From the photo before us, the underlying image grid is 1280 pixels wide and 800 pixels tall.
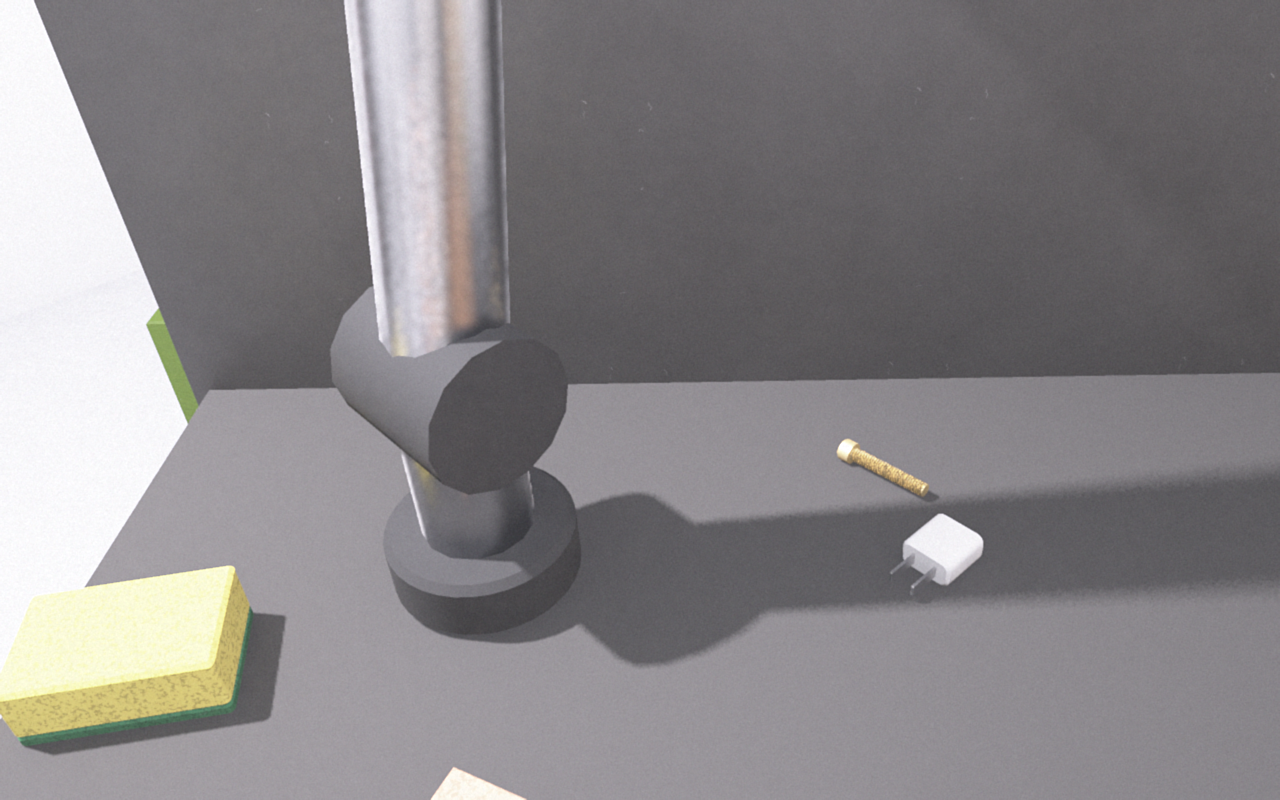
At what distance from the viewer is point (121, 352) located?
237.3 cm

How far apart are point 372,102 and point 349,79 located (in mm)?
190

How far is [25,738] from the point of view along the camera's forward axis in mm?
474

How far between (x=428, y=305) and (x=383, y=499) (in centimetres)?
20.6

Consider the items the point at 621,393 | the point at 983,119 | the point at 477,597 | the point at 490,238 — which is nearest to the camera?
the point at 490,238

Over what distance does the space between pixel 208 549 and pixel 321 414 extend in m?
0.12

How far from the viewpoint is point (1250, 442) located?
587 millimetres

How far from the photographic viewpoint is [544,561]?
0.50m

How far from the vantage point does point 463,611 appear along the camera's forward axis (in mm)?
497

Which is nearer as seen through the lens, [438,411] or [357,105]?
[357,105]

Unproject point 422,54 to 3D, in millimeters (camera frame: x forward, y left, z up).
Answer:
(369, 77, 122)

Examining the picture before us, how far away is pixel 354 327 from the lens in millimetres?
463

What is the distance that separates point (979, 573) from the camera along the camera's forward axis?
1.716 ft

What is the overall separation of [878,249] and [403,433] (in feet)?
0.99

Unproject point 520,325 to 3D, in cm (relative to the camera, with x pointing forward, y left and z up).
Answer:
(64.6, 7.4, 4.6)

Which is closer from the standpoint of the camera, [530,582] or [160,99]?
[530,582]

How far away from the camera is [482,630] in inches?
19.90
